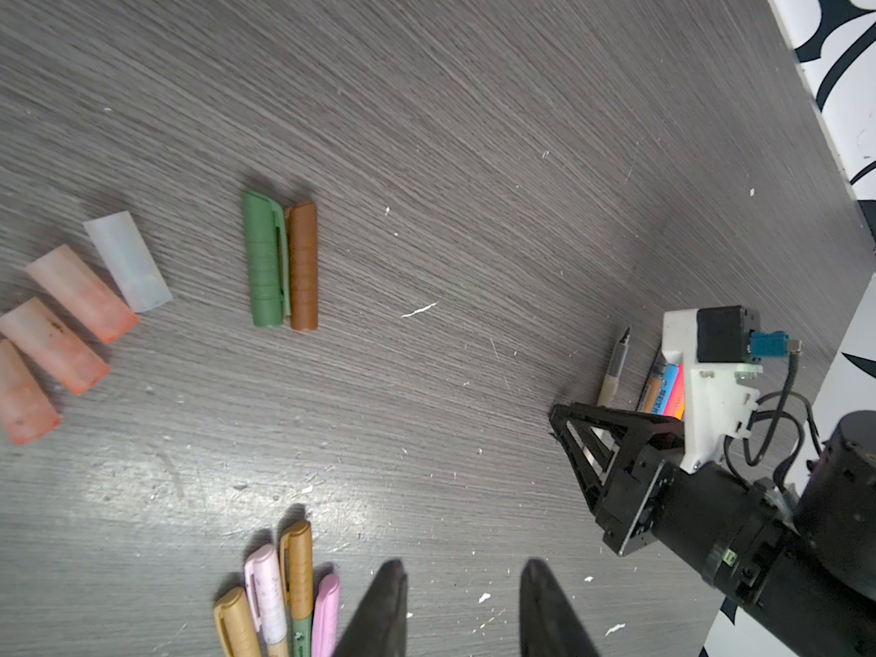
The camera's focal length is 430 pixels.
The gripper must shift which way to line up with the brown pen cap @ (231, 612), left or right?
left
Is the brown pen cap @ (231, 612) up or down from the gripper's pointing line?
down
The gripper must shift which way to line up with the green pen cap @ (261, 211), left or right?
left
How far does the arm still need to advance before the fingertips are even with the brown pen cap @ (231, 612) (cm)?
about 8.4 cm
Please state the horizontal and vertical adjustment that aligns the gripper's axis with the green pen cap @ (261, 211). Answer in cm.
8.6 cm left, 5.0 cm up
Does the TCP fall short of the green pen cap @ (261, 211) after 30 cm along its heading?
no
